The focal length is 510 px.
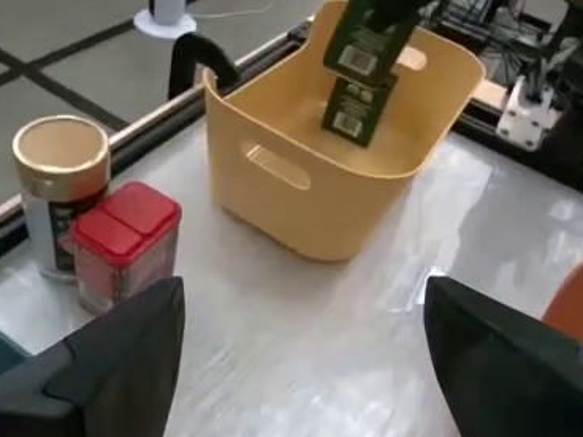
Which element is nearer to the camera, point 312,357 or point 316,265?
point 312,357

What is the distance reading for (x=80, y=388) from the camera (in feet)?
0.199

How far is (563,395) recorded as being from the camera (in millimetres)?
67

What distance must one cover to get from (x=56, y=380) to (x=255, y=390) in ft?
1.005

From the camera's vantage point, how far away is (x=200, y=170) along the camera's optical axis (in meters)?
0.497

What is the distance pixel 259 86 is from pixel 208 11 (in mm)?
2471

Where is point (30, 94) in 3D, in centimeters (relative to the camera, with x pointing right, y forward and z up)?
(-98.4, 187.3, 47.0)

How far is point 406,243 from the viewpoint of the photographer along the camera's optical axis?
493 millimetres

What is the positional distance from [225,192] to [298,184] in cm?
7.9

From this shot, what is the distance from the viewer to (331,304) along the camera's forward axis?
16.50 inches

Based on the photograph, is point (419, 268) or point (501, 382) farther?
point (419, 268)

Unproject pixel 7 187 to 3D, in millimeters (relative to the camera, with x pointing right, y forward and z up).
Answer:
(-868, 1514, 94)

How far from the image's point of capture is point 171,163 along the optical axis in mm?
495

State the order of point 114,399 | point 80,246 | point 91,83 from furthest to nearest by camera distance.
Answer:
point 91,83
point 80,246
point 114,399

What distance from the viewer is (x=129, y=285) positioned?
0.326 m

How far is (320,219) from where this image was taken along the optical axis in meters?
0.395

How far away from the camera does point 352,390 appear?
1.213 feet

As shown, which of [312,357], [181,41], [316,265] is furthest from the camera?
[181,41]

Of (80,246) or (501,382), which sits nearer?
(501,382)

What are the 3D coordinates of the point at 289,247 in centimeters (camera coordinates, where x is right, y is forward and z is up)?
(-0.3, 45.2, -2.6)

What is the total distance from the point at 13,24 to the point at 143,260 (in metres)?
2.378

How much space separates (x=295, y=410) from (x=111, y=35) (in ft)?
7.733

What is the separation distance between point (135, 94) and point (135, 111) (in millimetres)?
128
